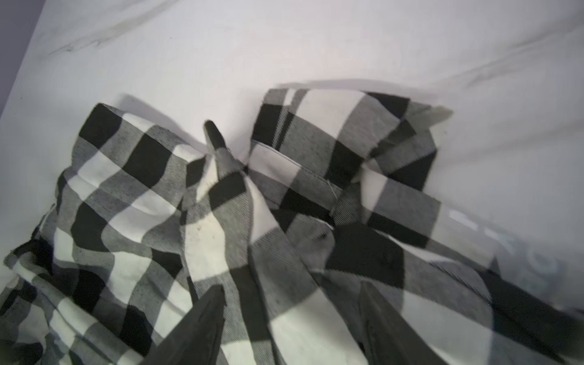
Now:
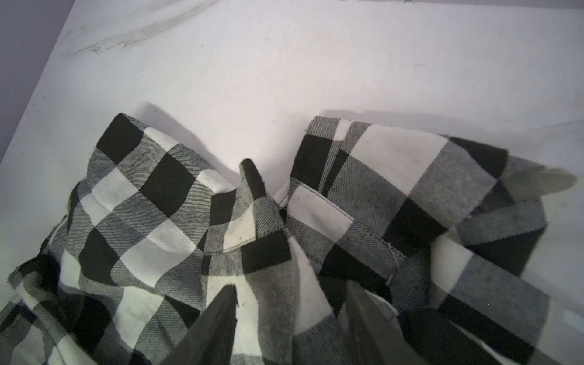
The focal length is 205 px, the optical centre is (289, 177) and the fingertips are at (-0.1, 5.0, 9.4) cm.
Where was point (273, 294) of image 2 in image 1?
[234, 221]
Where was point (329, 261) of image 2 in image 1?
[285, 202]
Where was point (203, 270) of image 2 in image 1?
[181, 222]
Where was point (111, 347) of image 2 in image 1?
[108, 306]
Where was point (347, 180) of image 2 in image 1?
[295, 135]
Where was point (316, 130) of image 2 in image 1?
[270, 99]
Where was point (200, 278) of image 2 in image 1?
[179, 228]
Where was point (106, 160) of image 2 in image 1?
[88, 146]
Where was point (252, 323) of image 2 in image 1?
[220, 249]
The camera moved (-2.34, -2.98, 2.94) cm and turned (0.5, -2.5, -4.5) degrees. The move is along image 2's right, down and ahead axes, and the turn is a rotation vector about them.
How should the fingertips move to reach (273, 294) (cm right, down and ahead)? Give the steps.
Same point in image 1: (234, 221)
Lens distortion: small
Corrected for the turn = (234, 221) rotated by (-0.5, 2.5, 4.5) degrees = (240, 218)
Disparity in y = 218 − 294 = -76 px
Pixels from centre = 218 − 177 = 41 px
Depth = (focal length × move down − pixels from centre × move ahead) ÷ disparity = (205 × (-2.98) − 41 × 2.94) ÷ (-76) = (-610.9 − 120.54) ÷ (-76) = -731.44 ÷ (-76) = 9.6 cm
Right of the camera ≈ -0.7 cm
Down from the camera ≈ 5.1 cm
From the fingertips = (right, down, depth) − fingertips = (-0.7, 5.1, 9.6) − (-0.1, 5.0, 9.4) = (-0.6, 0.1, 0.2) cm
Would the fingertips close on that exact spot? yes
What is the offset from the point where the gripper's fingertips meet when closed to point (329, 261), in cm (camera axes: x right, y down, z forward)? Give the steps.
Same point in image 1: (285, 202)
Lens distortion: small
Corrected for the turn = (285, 202) rotated by (-0.5, 2.5, 4.5) degrees = (292, 204)
Disparity in y = 204 − 261 = -57 px
Pixels from centre = 204 − 177 = 27 px
Depth = (focal length × move down − pixels from centre × move ahead) ÷ disparity = (205 × (-2.98) − 27 × 2.94) ÷ (-57) = (-610.9 − 79.38) ÷ (-57) = -690.28 ÷ (-57) = 12.1 cm
Right of the camera ≈ 2.4 cm
Down from the camera ≈ 4.6 cm
From the fingertips = (right, down, depth) − fingertips = (2.4, 4.6, 12.1) − (-0.1, 5.0, 9.4) = (2.5, -0.4, 2.7) cm
Would the fingertips close on that exact spot? no
